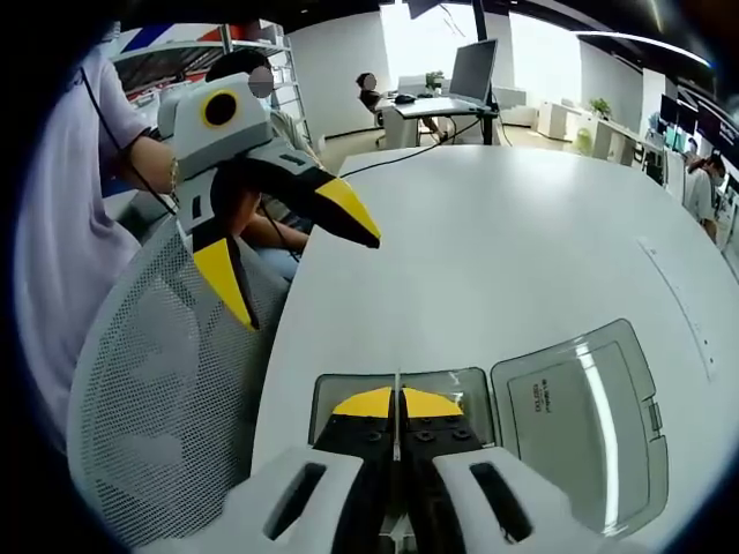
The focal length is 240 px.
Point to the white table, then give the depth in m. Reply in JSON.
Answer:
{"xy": [509, 242], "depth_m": 0.294}

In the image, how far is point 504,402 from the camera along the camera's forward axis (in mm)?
133

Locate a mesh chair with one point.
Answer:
(163, 381)

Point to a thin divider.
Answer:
(397, 386)

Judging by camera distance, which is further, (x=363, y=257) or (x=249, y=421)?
(x=363, y=257)

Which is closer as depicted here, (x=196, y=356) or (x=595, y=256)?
(x=196, y=356)

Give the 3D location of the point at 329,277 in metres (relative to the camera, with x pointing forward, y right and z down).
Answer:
(0.294, -0.072, -0.004)

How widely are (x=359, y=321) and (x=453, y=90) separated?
95.2 cm

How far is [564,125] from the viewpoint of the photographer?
2714 mm

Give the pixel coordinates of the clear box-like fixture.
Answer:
[453,390]

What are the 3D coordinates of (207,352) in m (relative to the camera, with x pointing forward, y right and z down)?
(0.185, -0.179, 0.071)

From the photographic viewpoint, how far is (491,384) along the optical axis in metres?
0.14

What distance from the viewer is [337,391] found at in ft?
0.50

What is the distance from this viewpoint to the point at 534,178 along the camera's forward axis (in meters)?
0.43

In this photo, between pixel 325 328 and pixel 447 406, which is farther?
pixel 325 328

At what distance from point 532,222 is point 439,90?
8.624ft

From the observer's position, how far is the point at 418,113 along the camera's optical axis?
56.5 centimetres

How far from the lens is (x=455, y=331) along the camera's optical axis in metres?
0.22

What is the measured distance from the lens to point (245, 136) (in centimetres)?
13.3

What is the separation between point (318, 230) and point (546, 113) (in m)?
4.64

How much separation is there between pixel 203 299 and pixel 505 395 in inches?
11.02
